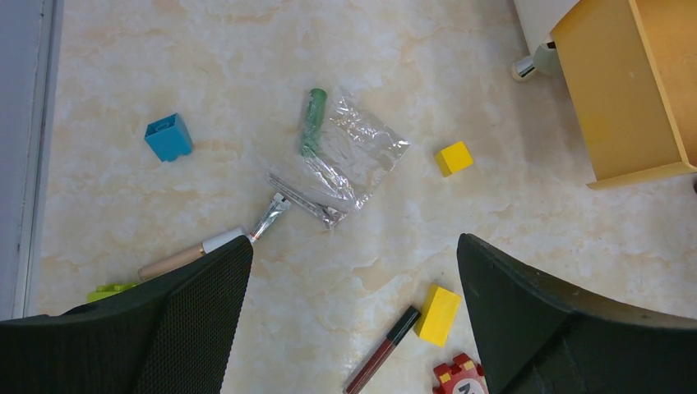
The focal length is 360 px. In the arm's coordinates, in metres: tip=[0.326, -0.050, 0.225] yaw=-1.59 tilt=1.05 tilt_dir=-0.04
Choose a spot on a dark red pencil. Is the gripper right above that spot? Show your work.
Dark red pencil: pixel (408, 320)
Spot straight below the gripper: (346, 253)
Gap right in the picture ≈ 0.059 m
Gap up in the picture ≈ -0.063 m
Picture right, in the arm's axes = (cos(yaw), sin(yaw)) = (cos(-1.59), sin(-1.59)) = (-0.019, -1.000)
Picture up, in the arm's axes = (-sin(yaw), cos(yaw)) = (1.000, -0.019)
Move = gap right × picture right + gap up × picture up = 0.059 × (-0.019, -1.000) + (-0.063) × (1.000, -0.019) = (-0.064, -0.058) m
Target = tip + move = (0.326, -0.050) + (-0.064, -0.058) = (0.262, -0.108) m
Distance to move = √((-0.064)² + (-0.058)²) = 0.086 m
Lined up (within 0.02 m)? 0.086 ≥ 0.02, so no
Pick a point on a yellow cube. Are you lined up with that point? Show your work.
Yellow cube: pixel (441, 304)
Spot straight below the gripper: (346, 253)
Gap right in the picture ≈ 0.089 m
Gap up in the picture ≈ -0.046 m
Picture right, in the arm's axes = (cos(yaw), sin(yaw)) = (cos(-1.59), sin(-1.59)) = (-0.019, -1.000)
Picture up, in the arm's axes = (-sin(yaw), cos(yaw)) = (1.000, -0.019)
Move = gap right × picture right + gap up × picture up = 0.089 × (-0.019, -1.000) + (-0.046) × (1.000, -0.019) = (-0.048, -0.088) m
Target = tip + move = (0.326, -0.050) + (-0.048, -0.088) = (0.278, -0.138) m
Distance to move = √((-0.048)² + (-0.088)²) = 0.100 m
Lined up (within 0.02 m)? 0.100 ≥ 0.02, so no
